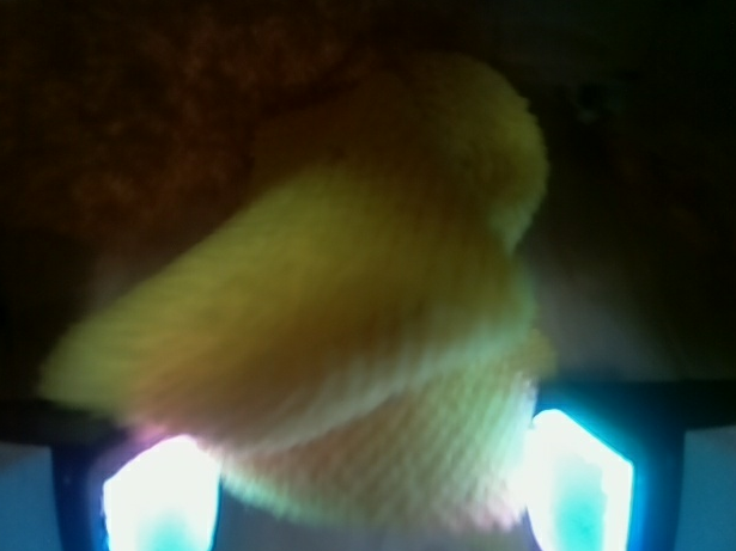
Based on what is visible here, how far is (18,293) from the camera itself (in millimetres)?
89

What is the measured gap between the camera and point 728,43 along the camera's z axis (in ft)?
0.323

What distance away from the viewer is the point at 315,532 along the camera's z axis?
0.265 feet

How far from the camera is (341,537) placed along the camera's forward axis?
0.264ft

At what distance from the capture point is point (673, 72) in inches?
3.93

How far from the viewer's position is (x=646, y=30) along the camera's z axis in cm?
9.9

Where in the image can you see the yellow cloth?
(347, 317)

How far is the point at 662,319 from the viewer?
0.088m

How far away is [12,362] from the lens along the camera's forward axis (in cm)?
8.6
